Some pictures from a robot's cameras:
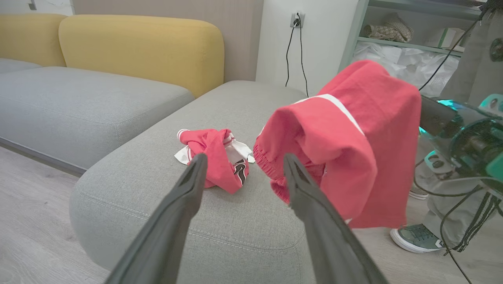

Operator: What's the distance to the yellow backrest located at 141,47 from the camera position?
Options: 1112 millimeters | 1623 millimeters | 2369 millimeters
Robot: 1112 millimeters
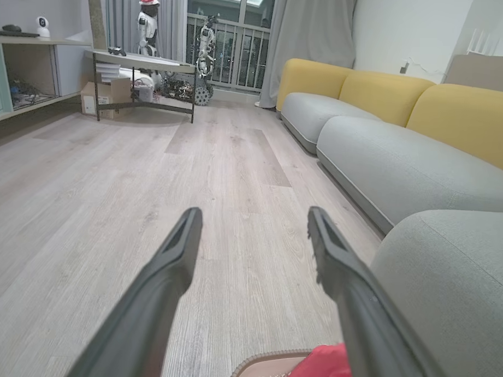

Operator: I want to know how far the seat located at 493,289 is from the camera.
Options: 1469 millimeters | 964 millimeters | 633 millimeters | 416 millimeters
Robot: 416 millimeters
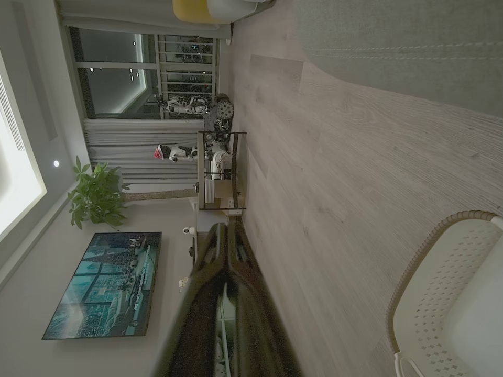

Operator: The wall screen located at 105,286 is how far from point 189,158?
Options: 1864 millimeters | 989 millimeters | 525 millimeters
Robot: 1864 millimeters
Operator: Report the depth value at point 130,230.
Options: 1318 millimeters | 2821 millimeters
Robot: 2821 millimeters
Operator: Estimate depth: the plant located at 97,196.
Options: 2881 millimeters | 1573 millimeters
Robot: 2881 millimeters
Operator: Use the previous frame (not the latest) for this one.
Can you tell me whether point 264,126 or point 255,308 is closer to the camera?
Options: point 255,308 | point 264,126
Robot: point 255,308
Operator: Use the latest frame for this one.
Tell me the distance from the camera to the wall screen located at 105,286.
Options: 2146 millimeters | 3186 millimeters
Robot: 2146 millimeters
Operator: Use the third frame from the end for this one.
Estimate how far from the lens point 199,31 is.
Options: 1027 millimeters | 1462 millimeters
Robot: 1027 millimeters
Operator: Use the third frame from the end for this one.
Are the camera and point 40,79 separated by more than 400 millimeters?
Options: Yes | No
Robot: Yes
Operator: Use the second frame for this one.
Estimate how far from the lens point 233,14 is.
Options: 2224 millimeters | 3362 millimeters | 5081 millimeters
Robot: 3362 millimeters
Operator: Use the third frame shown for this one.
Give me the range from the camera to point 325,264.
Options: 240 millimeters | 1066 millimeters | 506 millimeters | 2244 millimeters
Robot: 1066 millimeters
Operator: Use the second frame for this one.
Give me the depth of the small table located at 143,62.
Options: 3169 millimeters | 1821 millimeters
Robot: 1821 millimeters
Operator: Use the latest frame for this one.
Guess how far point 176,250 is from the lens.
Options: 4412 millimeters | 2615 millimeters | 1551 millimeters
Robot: 2615 millimeters
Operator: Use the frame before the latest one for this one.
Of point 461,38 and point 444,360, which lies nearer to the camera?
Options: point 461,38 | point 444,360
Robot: point 444,360
